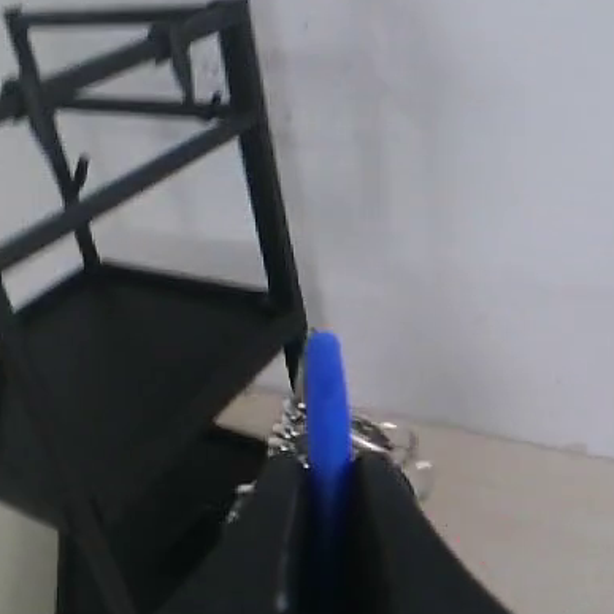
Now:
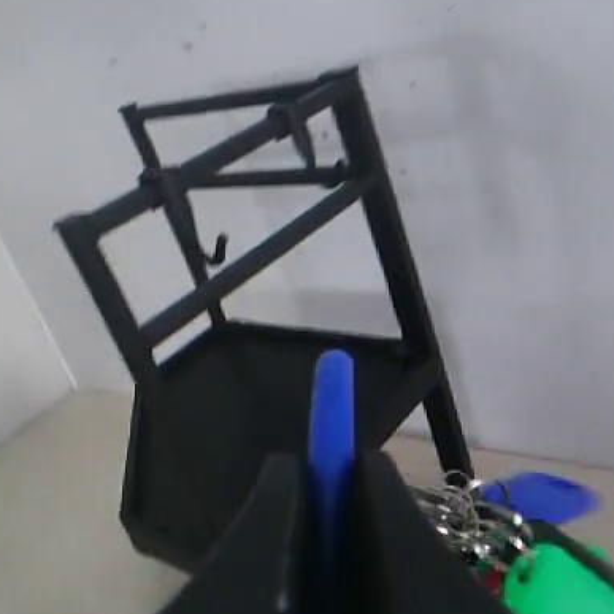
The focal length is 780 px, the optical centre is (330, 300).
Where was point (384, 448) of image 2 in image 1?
[253, 396]
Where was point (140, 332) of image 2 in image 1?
out of view
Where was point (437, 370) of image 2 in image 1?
[297, 323]
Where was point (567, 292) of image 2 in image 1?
[429, 256]
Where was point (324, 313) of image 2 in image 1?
[202, 260]
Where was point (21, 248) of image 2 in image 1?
out of view
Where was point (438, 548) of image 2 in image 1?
on the gripper
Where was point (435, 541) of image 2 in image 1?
on the gripper
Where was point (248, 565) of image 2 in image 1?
on the gripper
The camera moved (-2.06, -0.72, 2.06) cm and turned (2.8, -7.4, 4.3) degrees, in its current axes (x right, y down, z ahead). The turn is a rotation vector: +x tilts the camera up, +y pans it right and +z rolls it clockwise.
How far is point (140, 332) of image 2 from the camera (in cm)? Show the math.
Match in image 1: out of view, so can't triangulate
Depth ≈ 35.5 cm
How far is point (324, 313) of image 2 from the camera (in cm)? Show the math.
Match in image 1: (202, 260)
Lens distortion: small
Corrected for the turn = (202, 260) rotated by (-2.8, 7.4, -4.3) degrees = (303, 304)
Shift in x = 303 − 324 = -21 px
Pixels from centre = 303 − 330 = -27 px
Depth = (focal length × move right − pixels from centre × move ahead) / shift = (780 × (-2.06) − (-27) × 2.06) / (-21) = (-1606.8 − (-55.62)) / (-21) = -1551.18 / (-21) = 73.9 cm
